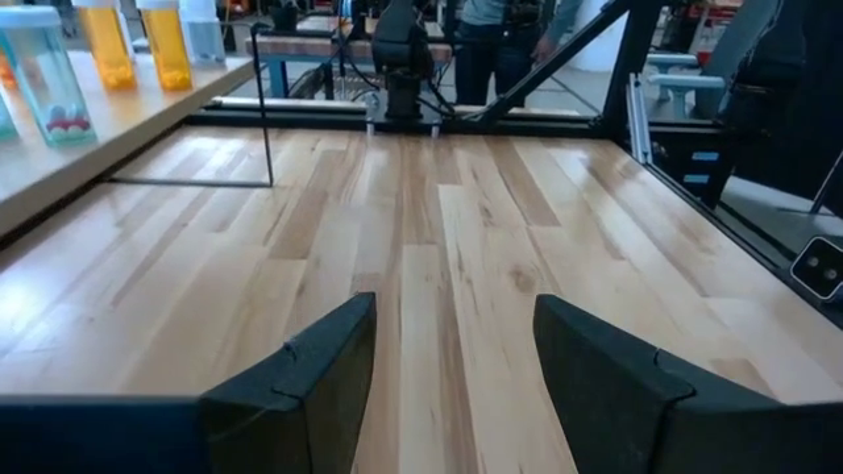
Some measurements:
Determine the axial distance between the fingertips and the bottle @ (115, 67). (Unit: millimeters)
~238 mm
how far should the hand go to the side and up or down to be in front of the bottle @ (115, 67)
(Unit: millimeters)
239 mm left and 69 mm up
